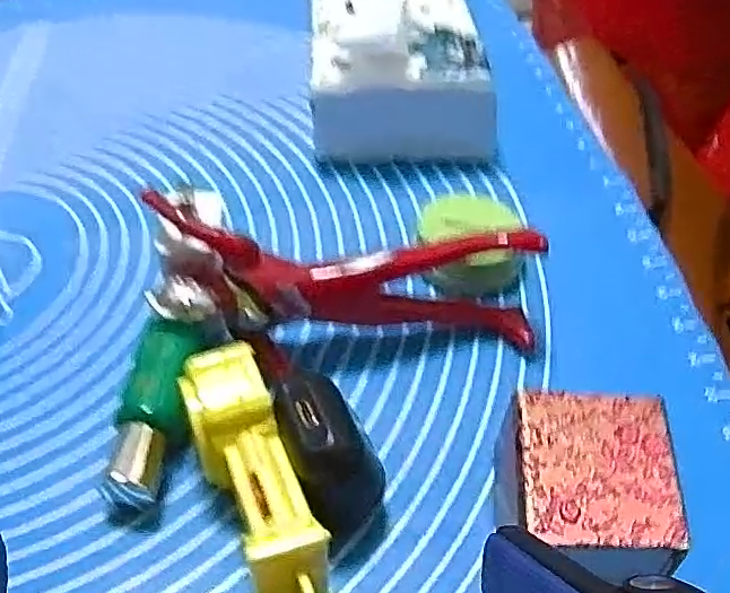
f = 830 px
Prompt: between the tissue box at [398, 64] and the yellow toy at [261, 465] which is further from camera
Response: The tissue box.

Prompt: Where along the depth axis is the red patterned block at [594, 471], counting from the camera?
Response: 254 mm.

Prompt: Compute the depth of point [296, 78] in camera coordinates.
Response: 500 mm.

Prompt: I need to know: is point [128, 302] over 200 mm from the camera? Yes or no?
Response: Yes.

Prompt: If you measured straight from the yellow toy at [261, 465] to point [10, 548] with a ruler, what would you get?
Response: 98 mm.

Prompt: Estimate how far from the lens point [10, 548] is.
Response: 267 mm.

